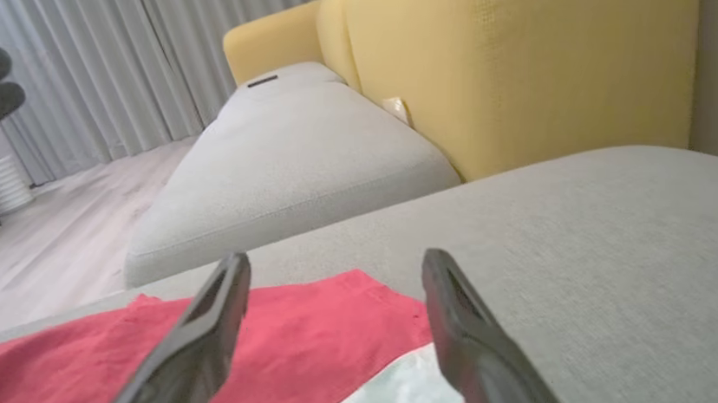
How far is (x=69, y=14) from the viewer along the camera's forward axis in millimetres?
3182

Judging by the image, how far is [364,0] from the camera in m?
1.169

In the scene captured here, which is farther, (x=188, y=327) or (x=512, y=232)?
(x=512, y=232)

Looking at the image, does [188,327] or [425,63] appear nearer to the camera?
[188,327]

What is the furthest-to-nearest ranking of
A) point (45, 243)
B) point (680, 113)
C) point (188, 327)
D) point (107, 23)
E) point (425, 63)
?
point (107, 23), point (45, 243), point (425, 63), point (680, 113), point (188, 327)

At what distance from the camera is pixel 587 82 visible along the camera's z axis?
1.873ft

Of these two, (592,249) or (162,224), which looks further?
(162,224)

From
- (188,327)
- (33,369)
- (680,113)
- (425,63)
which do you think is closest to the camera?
(188,327)

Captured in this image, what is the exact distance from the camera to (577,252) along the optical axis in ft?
0.963

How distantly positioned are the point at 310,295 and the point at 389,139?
511mm

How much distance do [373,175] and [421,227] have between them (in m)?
0.283

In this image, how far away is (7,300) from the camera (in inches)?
57.29

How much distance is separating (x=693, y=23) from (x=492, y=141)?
0.279m

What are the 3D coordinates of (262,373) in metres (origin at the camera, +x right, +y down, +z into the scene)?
(-0.047, 0.083, 0.199)

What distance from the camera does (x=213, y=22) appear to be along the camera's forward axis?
340.9 cm

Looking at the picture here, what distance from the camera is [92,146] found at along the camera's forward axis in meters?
3.528

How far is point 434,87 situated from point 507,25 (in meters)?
0.200

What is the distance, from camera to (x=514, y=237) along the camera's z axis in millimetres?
329

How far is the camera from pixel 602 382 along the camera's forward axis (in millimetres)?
201

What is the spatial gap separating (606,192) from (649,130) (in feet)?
1.075

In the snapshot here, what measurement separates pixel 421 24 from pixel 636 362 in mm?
629

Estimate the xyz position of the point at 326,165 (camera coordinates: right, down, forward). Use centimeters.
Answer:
(-5.3, -5.8, 69.4)

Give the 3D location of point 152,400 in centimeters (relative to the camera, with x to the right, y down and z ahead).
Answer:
(-3.3, 3.2, 6.3)
